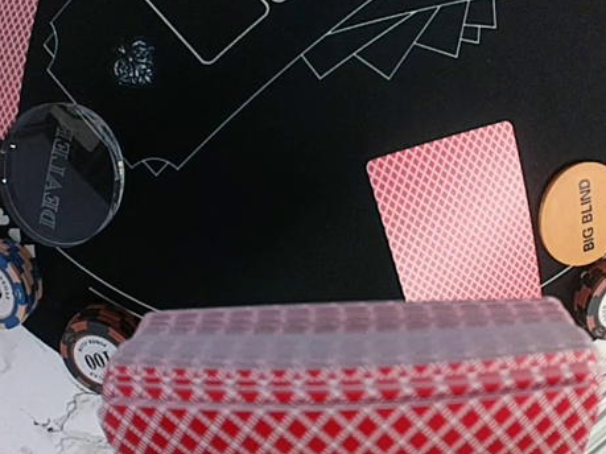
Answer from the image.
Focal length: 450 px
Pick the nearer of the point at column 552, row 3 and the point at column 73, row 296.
the point at column 552, row 3
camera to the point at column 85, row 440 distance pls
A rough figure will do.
9 inches
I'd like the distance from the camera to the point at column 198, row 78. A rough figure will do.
6 inches
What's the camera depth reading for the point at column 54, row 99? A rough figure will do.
6 inches
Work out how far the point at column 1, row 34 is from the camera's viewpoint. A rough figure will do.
6 inches
